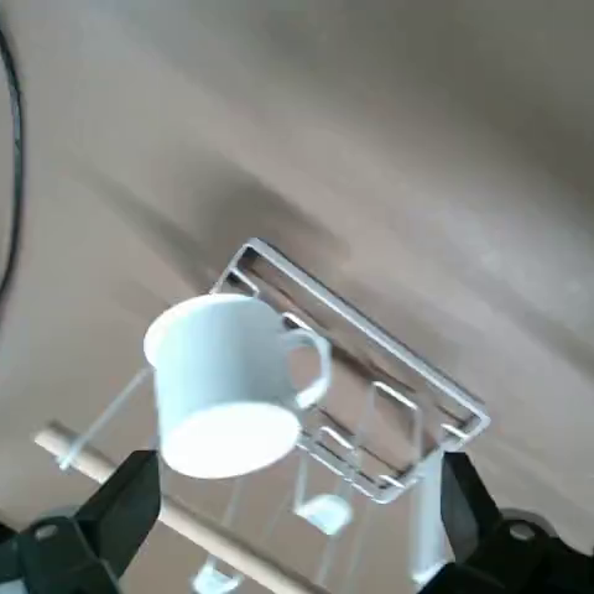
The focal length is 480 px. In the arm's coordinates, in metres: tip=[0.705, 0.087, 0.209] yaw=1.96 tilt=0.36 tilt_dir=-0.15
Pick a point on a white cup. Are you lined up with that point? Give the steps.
White cup: at (228, 386)
Spot straight below the gripper: (376, 255)
Offset right in the picture ≈ -0.048 m
Offset up in the picture ≈ -0.012 m
Picture right, in the arm's axes = (cos(yaw), sin(yaw)) = (cos(1.96), sin(1.96)) = (-0.379, 0.925)
Picture up, in the arm's axes = (-sin(yaw), cos(yaw)) = (-0.925, -0.379)
Move = offset right · picture right + offset up · picture up = -0.048 · (-0.379, 0.925) + (-0.012) · (-0.925, -0.379) = (0.029, -0.040) m
Target = tip + move = (0.705, 0.087) + (0.029, -0.040) = (0.734, 0.047) m
Length of the move = √(0.029² + (-0.040)²) = 0.049 m
Lined up (within 0.02 m)? 0.049 ≥ 0.02, so no
